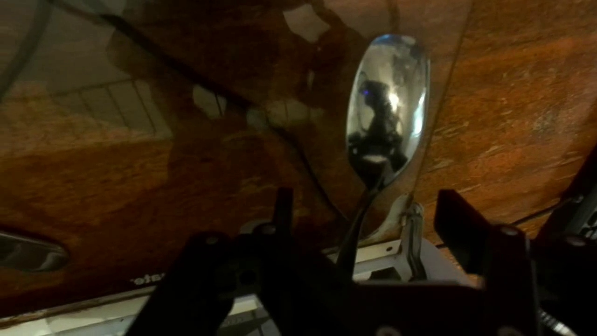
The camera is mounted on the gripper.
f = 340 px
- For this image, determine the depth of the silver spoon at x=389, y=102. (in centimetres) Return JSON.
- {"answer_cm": 13.7}
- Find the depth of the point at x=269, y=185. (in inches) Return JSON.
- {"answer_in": 7.9}
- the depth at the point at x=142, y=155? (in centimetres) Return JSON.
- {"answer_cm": 16.8}
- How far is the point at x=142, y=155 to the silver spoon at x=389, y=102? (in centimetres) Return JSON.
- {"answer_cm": 11.9}
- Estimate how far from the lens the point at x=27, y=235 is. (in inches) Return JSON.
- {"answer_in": 6.7}
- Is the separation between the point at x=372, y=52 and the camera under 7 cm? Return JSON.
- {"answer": false}
